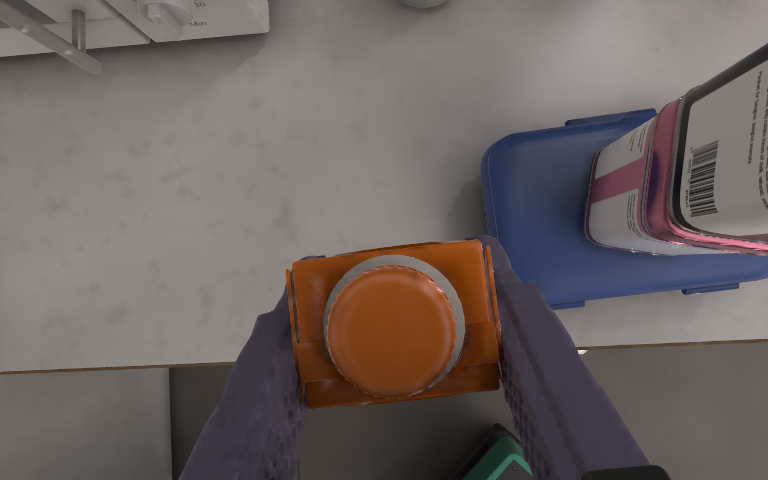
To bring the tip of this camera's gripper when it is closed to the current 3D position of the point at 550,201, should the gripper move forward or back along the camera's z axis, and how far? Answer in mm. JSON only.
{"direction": "forward", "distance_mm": 188}

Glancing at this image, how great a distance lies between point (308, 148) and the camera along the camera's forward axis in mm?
447

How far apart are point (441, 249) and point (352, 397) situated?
1.55 inches

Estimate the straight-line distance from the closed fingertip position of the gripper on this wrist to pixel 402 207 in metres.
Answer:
0.274

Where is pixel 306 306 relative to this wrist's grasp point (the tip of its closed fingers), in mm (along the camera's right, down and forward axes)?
(-23, 6, -57)

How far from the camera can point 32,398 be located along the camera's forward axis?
83.2 cm

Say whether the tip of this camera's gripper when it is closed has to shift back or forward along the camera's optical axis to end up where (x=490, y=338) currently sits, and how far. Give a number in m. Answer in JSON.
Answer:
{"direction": "back", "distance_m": 0.061}

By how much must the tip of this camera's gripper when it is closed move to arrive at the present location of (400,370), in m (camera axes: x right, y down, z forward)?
(-0.001, 0.016, -0.074)

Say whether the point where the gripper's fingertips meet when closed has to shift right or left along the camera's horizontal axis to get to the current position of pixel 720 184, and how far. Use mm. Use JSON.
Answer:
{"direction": "right", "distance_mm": 134}

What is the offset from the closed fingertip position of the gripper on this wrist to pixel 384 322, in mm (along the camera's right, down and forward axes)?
(-5, 7, -73)

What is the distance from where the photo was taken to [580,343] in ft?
1.383

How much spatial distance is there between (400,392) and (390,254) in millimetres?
31

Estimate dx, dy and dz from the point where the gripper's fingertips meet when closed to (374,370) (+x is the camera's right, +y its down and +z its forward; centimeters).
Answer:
(-0.7, 1.6, -7.3)

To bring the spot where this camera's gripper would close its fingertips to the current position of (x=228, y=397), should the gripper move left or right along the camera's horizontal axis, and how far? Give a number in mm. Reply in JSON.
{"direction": "left", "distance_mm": 37}

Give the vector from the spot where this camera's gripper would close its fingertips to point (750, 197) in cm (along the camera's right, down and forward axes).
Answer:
(13.3, -2.6, 1.2)

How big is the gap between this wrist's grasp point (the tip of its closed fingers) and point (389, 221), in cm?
27.2

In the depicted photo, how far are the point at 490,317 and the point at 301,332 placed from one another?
1.71 inches

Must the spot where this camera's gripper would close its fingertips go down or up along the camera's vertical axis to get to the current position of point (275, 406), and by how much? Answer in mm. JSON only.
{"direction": "down", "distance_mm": 24}

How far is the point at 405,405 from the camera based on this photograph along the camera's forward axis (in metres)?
1.236

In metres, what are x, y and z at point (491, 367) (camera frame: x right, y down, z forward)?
(0.024, 0.029, 0.107)
